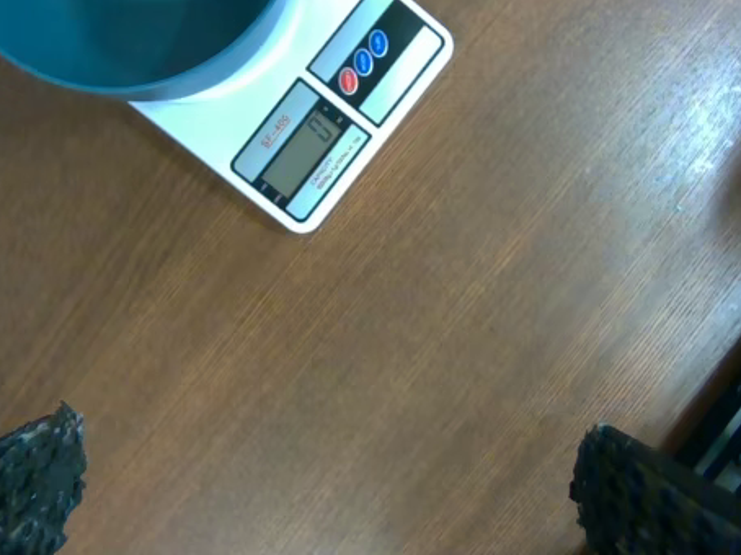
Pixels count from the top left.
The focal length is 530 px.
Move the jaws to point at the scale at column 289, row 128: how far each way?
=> 2.9 cm to the left and 0.6 cm up, roughly.
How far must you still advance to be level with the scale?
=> 24.5 cm from the fingertips.
